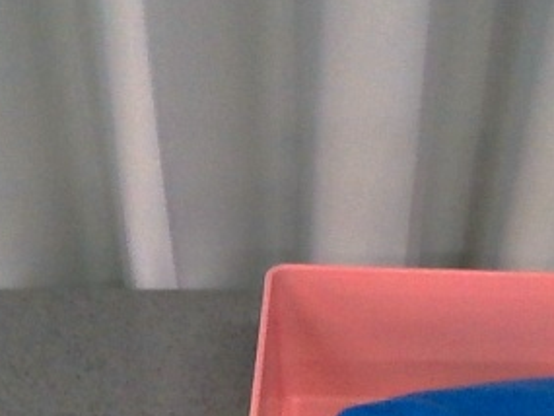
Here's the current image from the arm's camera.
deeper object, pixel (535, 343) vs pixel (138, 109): Pixel (138, 109)
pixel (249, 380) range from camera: 55 centimetres
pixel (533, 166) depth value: 61 centimetres
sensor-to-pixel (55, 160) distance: 63 centimetres
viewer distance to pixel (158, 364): 56 centimetres
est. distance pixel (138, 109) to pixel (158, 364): 19 centimetres
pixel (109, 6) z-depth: 56 centimetres
